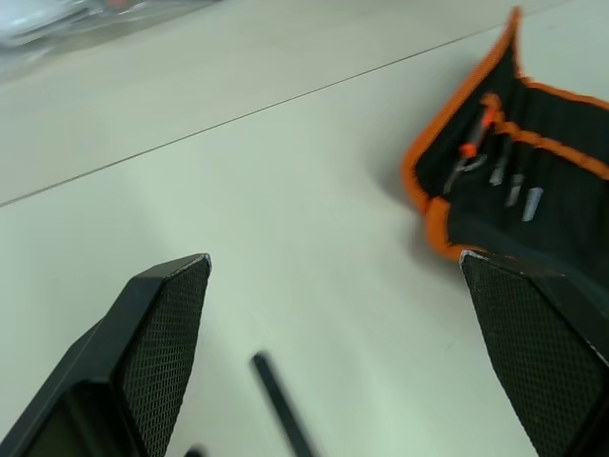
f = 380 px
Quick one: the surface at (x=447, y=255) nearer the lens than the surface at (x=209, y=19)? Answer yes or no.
Yes.
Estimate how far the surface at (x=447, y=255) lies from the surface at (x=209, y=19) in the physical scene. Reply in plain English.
The distance is about 25.8 centimetres.
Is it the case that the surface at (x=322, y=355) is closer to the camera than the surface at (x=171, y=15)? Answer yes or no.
Yes.
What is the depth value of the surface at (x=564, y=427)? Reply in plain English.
Its depth is about 6.3 centimetres.
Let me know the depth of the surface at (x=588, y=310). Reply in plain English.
It's about 6.4 centimetres away.
